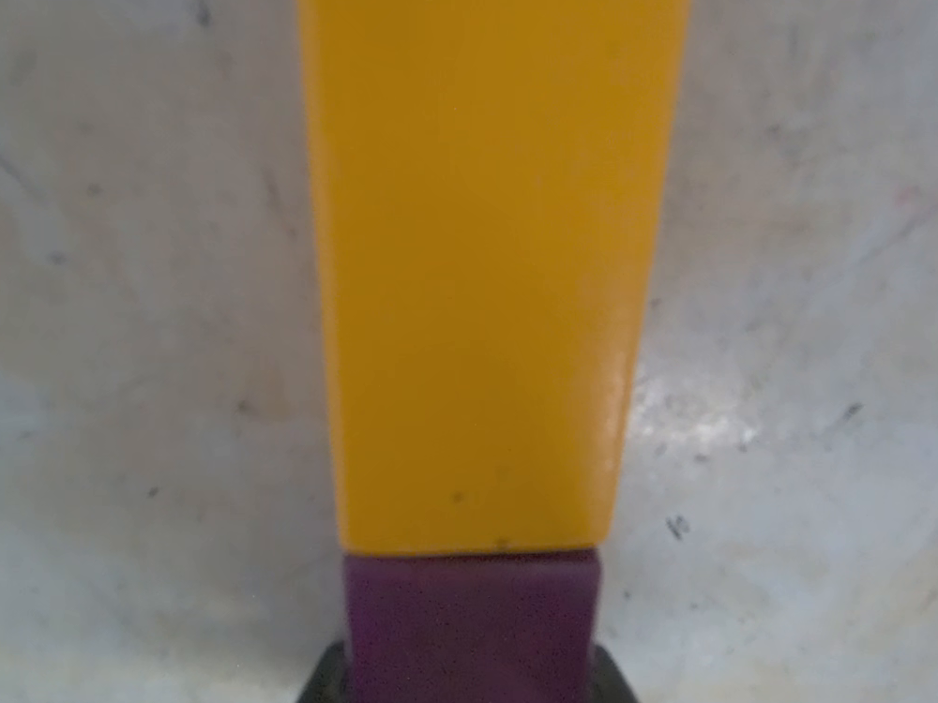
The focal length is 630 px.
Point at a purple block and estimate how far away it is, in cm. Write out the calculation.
Location: (471, 634)
Endpoints: (352, 697), (585, 692)
Size in the image = √((585 - 352)² + (697 - 692)²) = 233 px
Physical size ≈ 2.7 cm
Depth = focal length · physical size / size in the image = 630 · 2.7 / 233 = 7.3 cm
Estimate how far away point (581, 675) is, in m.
0.07
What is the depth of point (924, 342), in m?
0.07
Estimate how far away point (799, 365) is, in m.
0.07
